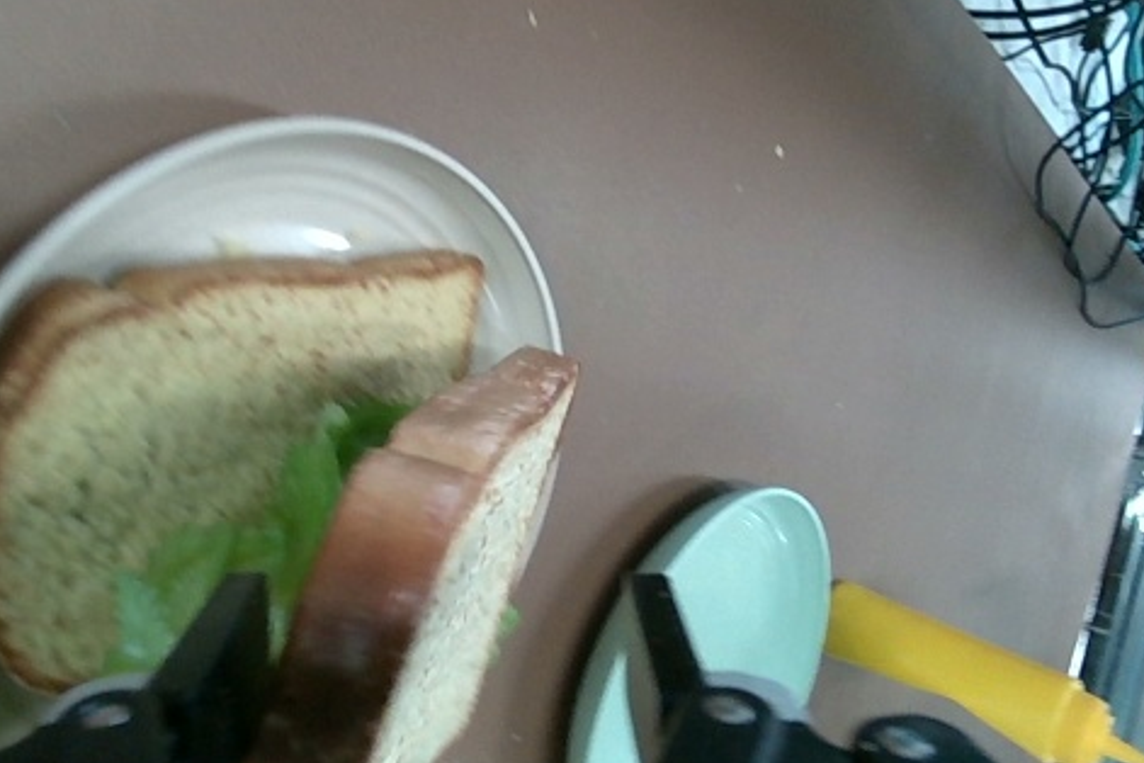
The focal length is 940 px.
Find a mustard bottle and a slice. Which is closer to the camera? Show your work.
Mustard bottle: pixel (1028, 701), depth ≈ 46.3 cm
Slice: pixel (144, 402), depth ≈ 21.9 cm
Comparison: 21.9 < 46.3
Closer: slice
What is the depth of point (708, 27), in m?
0.39
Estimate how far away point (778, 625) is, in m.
0.50
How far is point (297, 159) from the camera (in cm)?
24.4
